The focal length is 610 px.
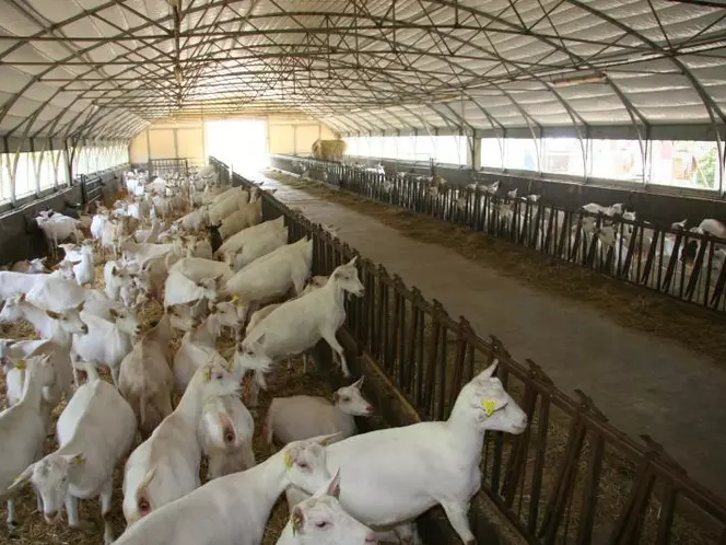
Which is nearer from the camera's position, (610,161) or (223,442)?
(223,442)

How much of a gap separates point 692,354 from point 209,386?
515 centimetres

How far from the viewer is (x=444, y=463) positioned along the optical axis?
374cm

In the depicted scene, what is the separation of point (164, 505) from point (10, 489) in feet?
3.62

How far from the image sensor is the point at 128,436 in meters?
4.98

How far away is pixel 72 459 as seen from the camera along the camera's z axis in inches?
156

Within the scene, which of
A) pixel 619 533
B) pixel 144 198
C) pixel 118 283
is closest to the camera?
pixel 619 533

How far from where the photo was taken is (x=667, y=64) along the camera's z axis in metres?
14.0

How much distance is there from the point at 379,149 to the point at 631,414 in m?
40.8

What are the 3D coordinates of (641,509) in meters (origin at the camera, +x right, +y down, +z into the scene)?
(1.33, 1.13, 2.91)

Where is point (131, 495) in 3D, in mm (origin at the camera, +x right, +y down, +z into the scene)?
(-1455, 1401, 3904)

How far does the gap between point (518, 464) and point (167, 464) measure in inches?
90.9

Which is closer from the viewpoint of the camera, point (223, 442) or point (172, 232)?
point (223, 442)

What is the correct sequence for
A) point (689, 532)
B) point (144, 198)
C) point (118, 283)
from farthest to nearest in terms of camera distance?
point (144, 198)
point (118, 283)
point (689, 532)

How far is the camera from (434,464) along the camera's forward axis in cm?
376

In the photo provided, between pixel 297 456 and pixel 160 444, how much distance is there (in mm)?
1217

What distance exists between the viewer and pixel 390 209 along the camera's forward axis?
18861 millimetres

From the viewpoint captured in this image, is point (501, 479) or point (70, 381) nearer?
point (501, 479)

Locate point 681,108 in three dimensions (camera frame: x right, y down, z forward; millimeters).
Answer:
(8216, -4213, 15685)

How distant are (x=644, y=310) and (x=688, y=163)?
36.2 feet

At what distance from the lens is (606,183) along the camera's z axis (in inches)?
771

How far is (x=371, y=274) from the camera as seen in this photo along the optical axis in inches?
276

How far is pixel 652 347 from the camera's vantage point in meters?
6.90
